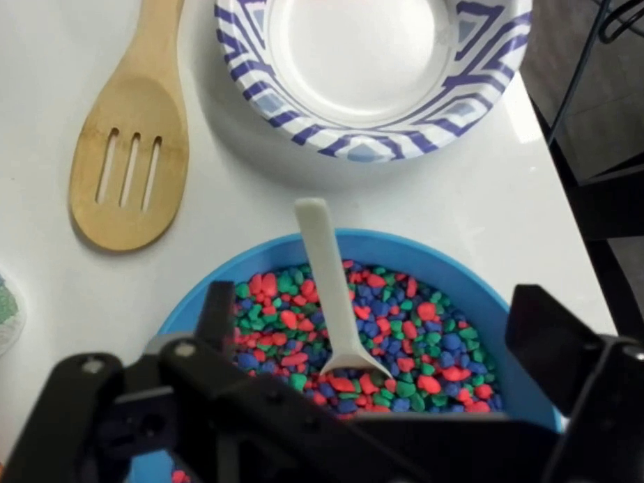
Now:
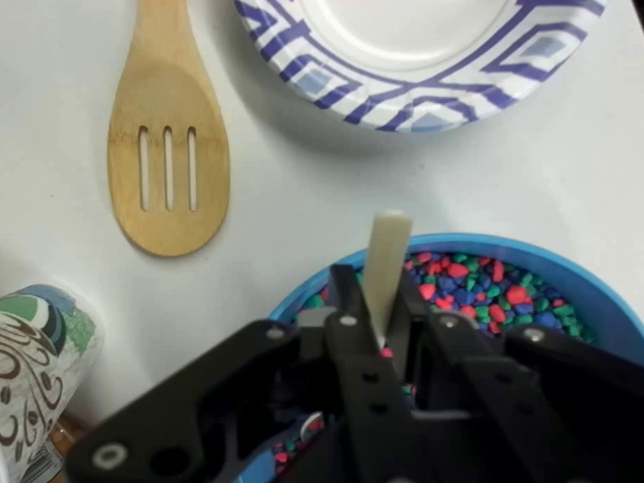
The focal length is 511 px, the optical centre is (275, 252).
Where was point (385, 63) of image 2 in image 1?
[333, 112]
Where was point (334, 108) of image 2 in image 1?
[284, 127]
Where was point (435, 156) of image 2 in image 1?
[368, 199]
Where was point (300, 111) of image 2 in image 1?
[256, 141]
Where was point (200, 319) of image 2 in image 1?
[126, 321]
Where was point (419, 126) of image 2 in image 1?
[355, 154]
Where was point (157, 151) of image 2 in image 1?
[123, 153]
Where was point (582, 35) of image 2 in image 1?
[488, 105]
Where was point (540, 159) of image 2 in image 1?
[456, 217]
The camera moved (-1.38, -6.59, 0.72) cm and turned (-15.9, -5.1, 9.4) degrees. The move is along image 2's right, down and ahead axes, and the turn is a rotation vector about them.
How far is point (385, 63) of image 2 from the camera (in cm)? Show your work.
In image 1: (333, 112)
Lens distortion: small
Without the rotation = (333, 112) rotated by (15.9, 5.1, -9.4) degrees = (350, -74)
Disparity in y = -74 - 63 = -137 px
Pixels from centre = -74 - 252 = -326 px
Depth = (focal length · move down - pixels from centre · move ahead) / disparity = (511 · (-6.59) - (-326) · 0.72) / (-137) = (-3367.49 - (-234.72)) / (-137) = -3132.77 / (-137) = 22.9 cm
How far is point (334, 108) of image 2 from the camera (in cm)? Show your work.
In image 1: (284, 127)
Lens distortion: small
Without the rotation = (284, 127) rotated by (15.9, 5.1, -9.4) degrees = (298, -43)
Disparity in y = -43 - 108 = -151 px
Pixels from centre = -43 - 252 = -295 px
Depth = (focal length · move down - pixels from centre · move ahead) / disparity = (511 · (-6.59) - (-295) · 0.72) / (-151) = (-3367.49 - (-212.4)) / (-151) = -3155.09 / (-151) = 20.9 cm
